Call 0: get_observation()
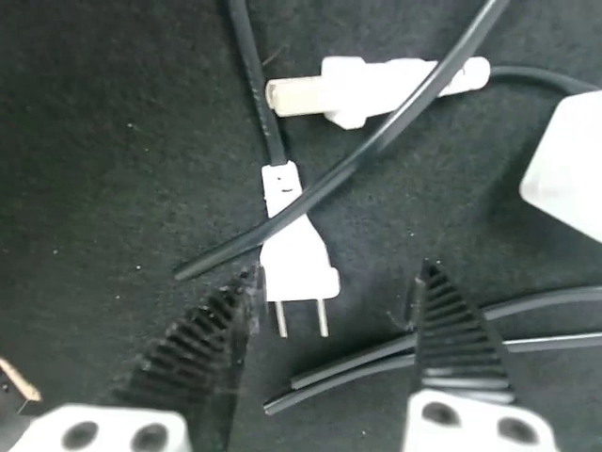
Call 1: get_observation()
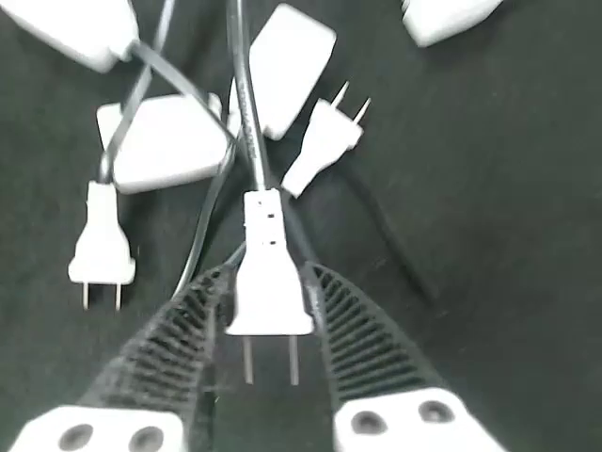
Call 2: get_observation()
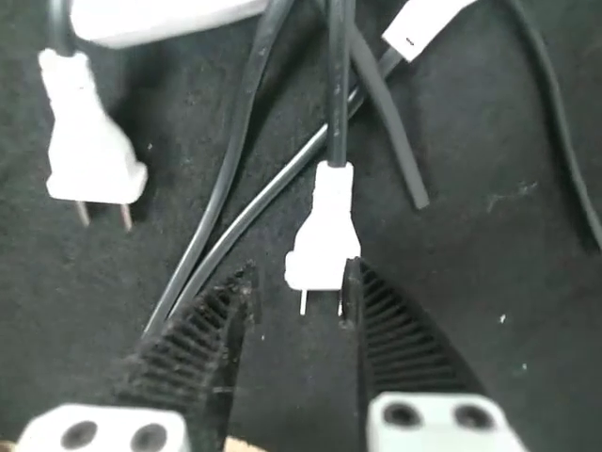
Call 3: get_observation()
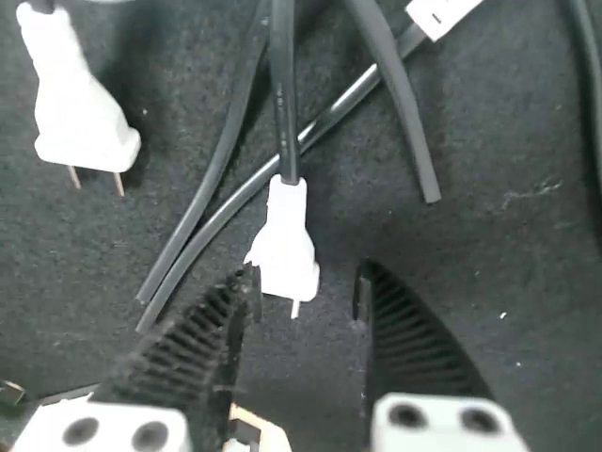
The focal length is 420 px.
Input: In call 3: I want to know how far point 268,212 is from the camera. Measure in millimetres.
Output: around 125 millimeters
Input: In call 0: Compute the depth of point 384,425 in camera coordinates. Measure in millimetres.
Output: around 155 millimeters
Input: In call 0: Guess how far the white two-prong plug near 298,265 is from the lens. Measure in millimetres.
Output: around 123 millimeters
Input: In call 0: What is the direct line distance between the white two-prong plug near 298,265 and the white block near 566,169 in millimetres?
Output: around 73 millimeters
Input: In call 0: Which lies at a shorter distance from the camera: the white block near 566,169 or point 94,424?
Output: point 94,424
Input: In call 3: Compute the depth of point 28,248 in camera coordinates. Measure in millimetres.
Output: around 137 millimeters
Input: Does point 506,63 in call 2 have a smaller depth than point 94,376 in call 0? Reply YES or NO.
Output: YES
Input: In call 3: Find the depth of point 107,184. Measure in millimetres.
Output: around 124 millimeters
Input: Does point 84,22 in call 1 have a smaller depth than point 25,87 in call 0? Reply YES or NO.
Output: NO
